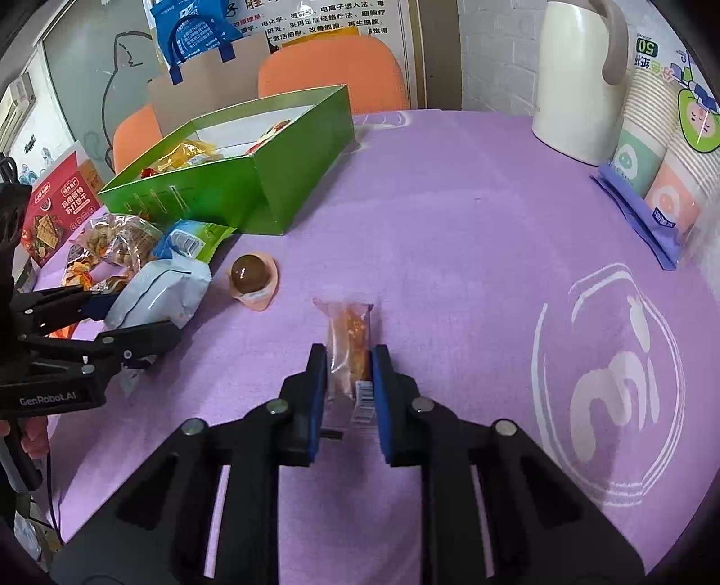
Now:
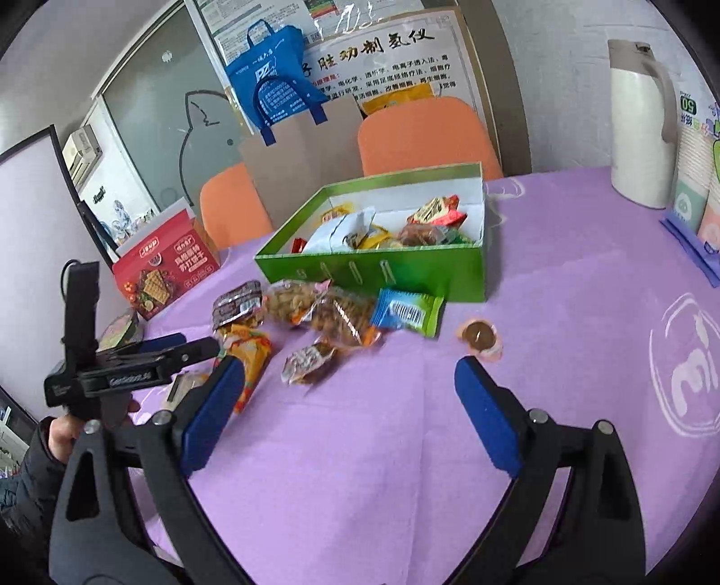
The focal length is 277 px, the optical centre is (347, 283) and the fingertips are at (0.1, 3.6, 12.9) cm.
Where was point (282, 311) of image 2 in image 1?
[99, 244]
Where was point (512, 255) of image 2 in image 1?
[351, 183]
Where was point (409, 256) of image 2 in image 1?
[189, 176]
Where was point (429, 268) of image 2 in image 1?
[222, 192]
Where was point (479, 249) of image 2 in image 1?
[252, 160]
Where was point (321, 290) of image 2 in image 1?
[125, 221]
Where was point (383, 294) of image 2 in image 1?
[177, 224]
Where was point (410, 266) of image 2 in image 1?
[200, 190]
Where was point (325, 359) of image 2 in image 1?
[109, 292]
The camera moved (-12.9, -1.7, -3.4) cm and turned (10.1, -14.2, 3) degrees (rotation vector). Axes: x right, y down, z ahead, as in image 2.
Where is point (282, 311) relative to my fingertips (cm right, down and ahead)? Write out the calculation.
In image 1: (99, 244)
Lens distortion: too large to triangulate
Estimated depth ~ 28.6 cm
Right of the camera ~ -6.9 cm
Down from the camera ~ 3.0 cm
From the fingertips = (right, down, depth) - fingertips = (-6.9, 3.0, 28.6) - (0.1, 3.6, 12.9) = (-7.0, -0.6, 15.7) cm
Is that point where the fingertips would close? no
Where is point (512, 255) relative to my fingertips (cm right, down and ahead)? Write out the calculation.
In image 1: (351, 183)
Lens distortion: too large to triangulate
Estimated depth ~ 27.5 cm
Right of the camera ~ 18.8 cm
Down from the camera ~ -3.2 cm
From the fingertips = (right, down, depth) - fingertips = (18.8, -3.2, 27.5) - (0.1, 3.6, 12.9) = (18.7, -6.8, 14.6) cm
Is that point where the fingertips would close? no
